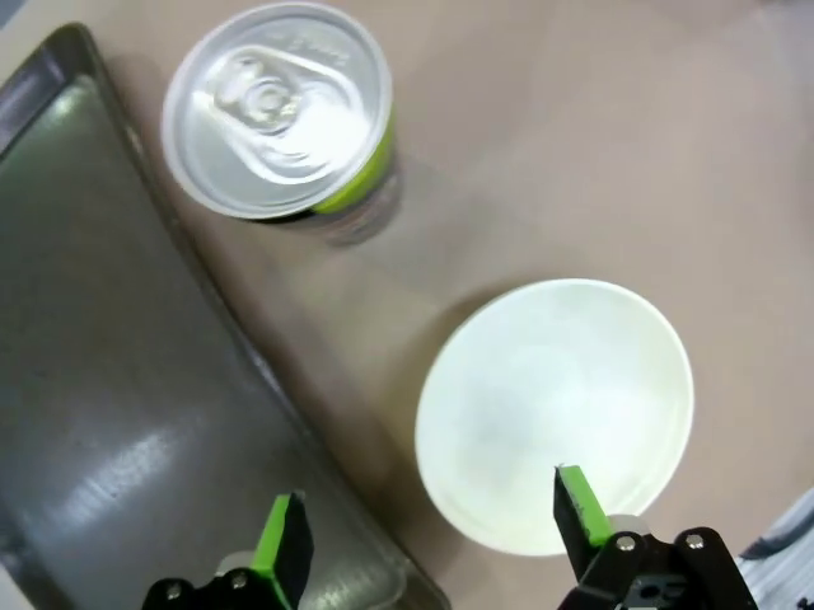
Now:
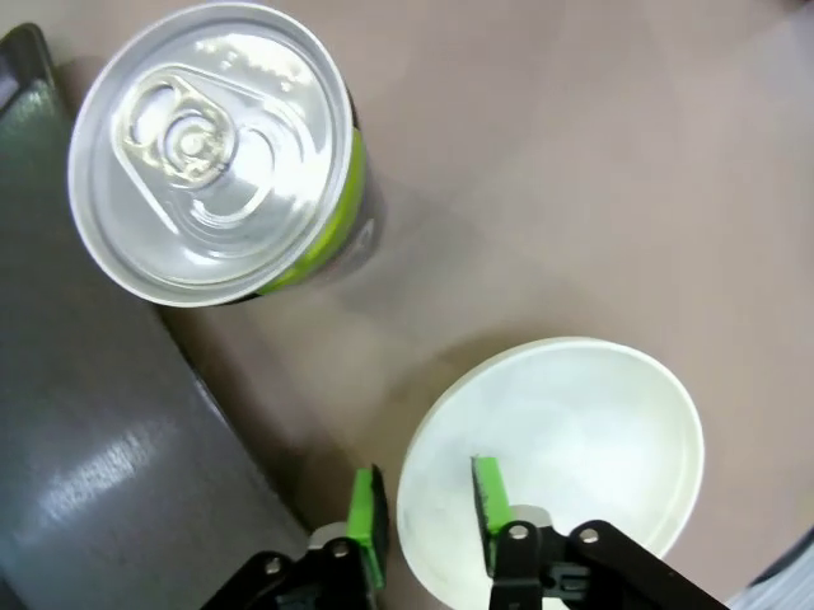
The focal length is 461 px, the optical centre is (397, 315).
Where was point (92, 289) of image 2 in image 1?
[138, 258]
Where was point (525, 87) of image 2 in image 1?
[521, 74]
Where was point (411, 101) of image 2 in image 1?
[422, 88]
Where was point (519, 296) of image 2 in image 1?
[523, 257]
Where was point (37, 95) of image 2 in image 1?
[82, 89]
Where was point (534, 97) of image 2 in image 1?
[530, 83]
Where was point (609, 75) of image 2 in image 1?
[596, 63]
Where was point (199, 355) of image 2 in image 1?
[237, 313]
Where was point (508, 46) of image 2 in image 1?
[505, 40]
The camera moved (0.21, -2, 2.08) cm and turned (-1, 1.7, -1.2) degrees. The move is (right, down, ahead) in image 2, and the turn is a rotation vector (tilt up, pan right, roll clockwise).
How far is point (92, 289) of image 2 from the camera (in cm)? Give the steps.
Same point in image 1: (138, 258)
Lens distortion: too large to triangulate
Depth by eye: about 15.3 cm
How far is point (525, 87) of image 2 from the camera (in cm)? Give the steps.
Same point in image 1: (521, 74)
Lens distortion: too large to triangulate
Depth by eye: about 15.9 cm
